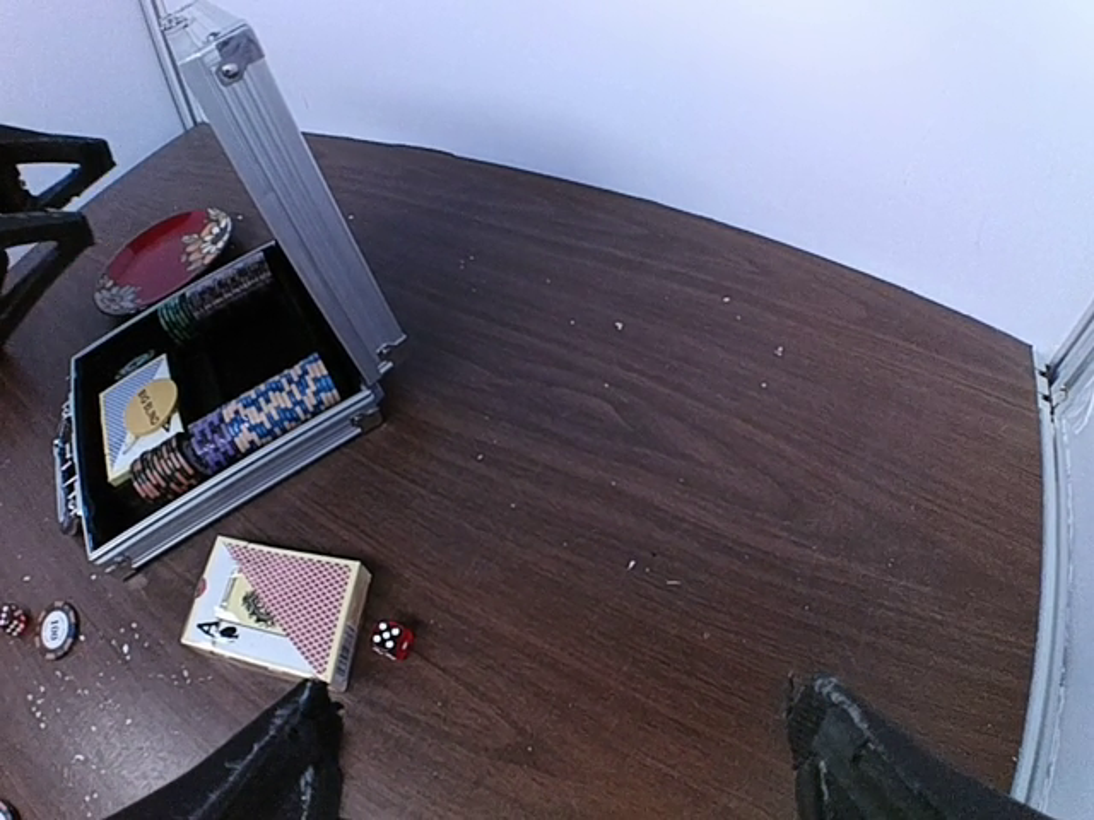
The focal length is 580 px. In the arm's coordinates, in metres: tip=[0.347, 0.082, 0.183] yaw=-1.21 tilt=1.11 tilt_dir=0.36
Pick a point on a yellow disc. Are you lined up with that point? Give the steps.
Yellow disc: pixel (149, 410)
Where the gripper would land if lowered vertically: (567, 776)
Gap right in the picture ≈ -0.274 m
Gap up in the picture ≈ 0.191 m
Picture right, in the arm's axes = (cos(yaw), sin(yaw)) = (cos(-1.21), sin(-1.21)) = (0.353, -0.936)
Picture up, in the arm's axes = (-sin(yaw), cos(yaw)) = (0.936, 0.353)
Move = gap right · picture right + gap up · picture up = -0.274 · (0.353, -0.936) + 0.191 · (0.936, 0.353) = (0.082, 0.324) m
Target = tip + move = (0.347, 0.082) + (0.082, 0.324) = (0.429, 0.406) m
Length of the move = √(0.082² + 0.324²) = 0.334 m
Lined up (within 0.02 m)? 0.334 ≥ 0.02, so no
